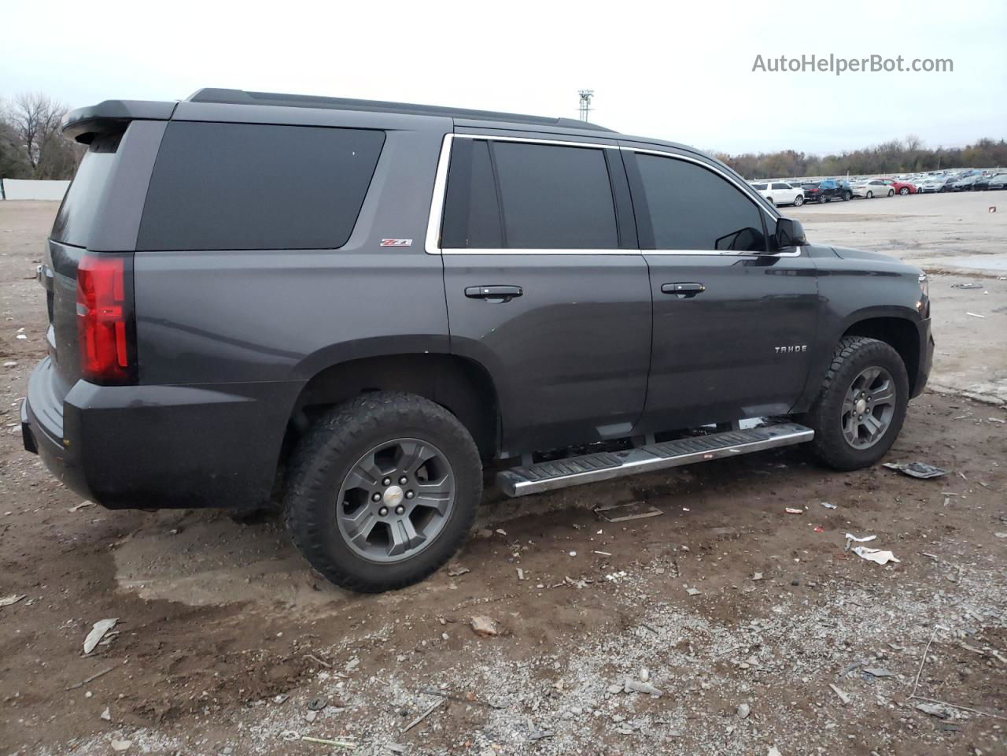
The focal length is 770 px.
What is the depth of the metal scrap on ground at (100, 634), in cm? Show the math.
Edges: (116, 618), (84, 654)
True span: about 20.0 cm
Apparent span = sqrt((116 - 84)^2 + (654 - 618)^2) = 48 px
Distance = focal length * true span / apparent span = 770 * 20.0 / 48 = 320.8 cm
